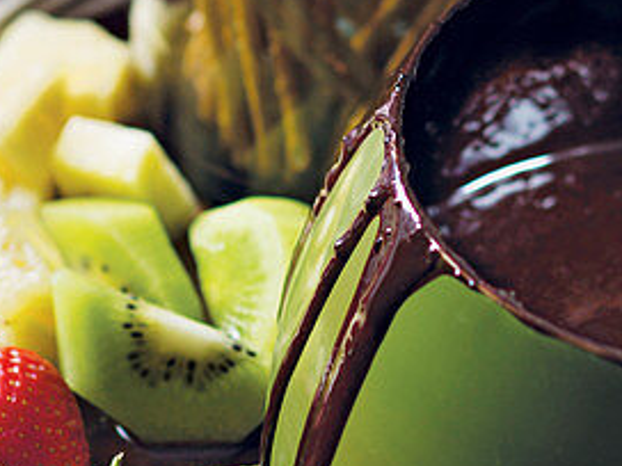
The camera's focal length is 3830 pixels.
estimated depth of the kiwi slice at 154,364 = 719 mm
